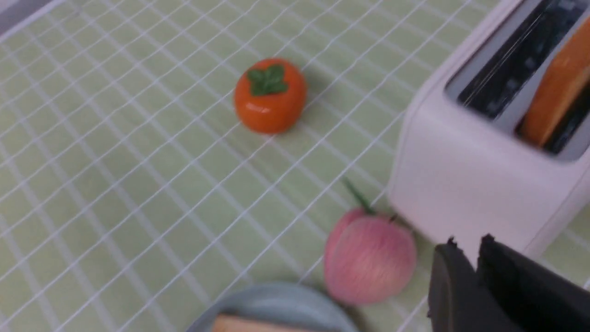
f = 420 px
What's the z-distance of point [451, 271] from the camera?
Somewhere near 9.4 centimeters.

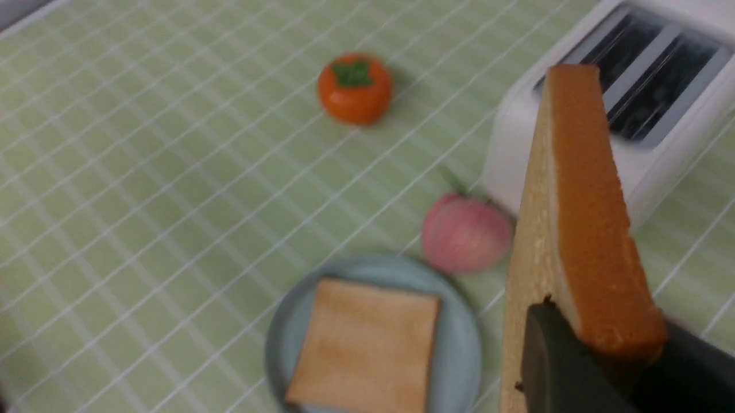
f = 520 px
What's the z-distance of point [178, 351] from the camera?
Somewhere near 49.5 centimeters.

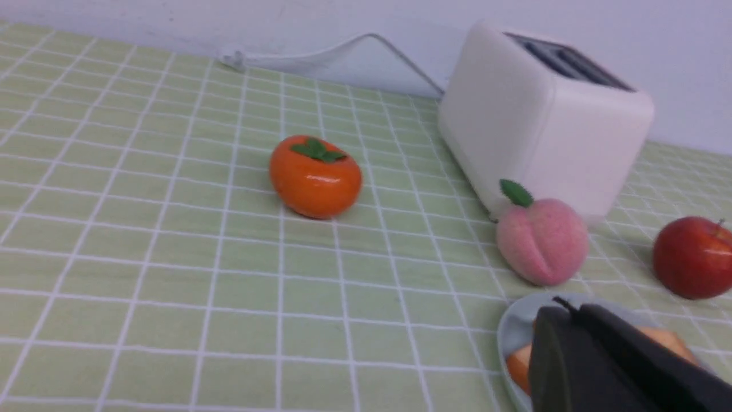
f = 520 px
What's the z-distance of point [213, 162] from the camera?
Somewhere near 49.0 centimeters.

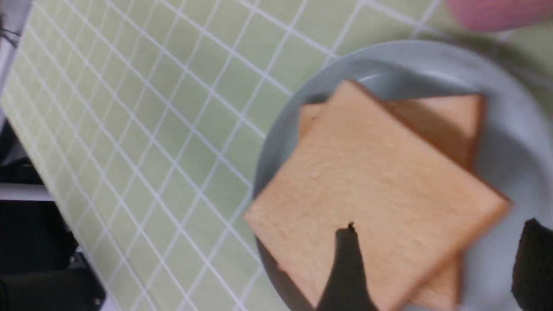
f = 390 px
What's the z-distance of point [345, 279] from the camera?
Somewhere near 8.7 centimeters.

